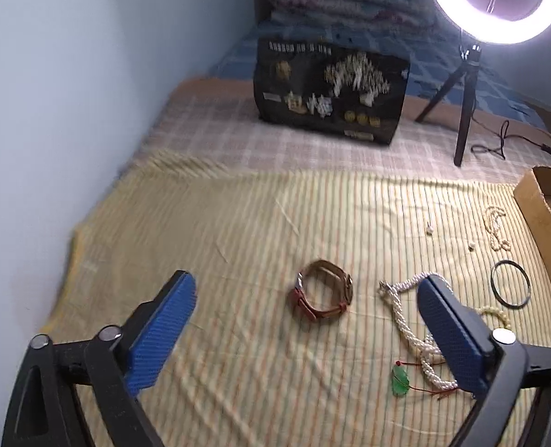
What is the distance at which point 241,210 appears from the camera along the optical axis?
0.345 m

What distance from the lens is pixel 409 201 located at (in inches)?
13.74

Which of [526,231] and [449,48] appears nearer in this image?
[526,231]

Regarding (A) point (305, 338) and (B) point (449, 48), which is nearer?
(A) point (305, 338)

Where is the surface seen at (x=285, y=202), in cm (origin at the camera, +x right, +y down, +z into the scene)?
(1.2, -2.6, 35.2)

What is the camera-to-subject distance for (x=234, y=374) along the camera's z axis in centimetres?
23.5

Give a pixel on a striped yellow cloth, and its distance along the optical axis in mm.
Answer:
(233, 228), 328 mm

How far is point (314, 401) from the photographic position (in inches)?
8.65

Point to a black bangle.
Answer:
[509,284]

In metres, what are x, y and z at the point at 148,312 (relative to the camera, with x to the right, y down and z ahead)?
(-0.041, 0.029, 0.082)

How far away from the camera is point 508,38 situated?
0.795 ft

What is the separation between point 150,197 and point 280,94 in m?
0.249

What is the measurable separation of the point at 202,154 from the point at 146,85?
0.176 m

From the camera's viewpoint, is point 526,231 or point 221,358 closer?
point 221,358

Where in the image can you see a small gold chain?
[495, 226]

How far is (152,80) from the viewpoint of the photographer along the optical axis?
0.427 metres

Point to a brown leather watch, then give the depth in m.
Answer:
(322, 290), 0.285 m

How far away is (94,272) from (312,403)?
0.277 meters

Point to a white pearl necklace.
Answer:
(403, 319)

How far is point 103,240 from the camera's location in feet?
1.023

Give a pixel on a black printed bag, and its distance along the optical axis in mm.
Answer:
(330,91), 387 mm

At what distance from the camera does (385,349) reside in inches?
9.57

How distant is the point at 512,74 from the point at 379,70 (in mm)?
1807
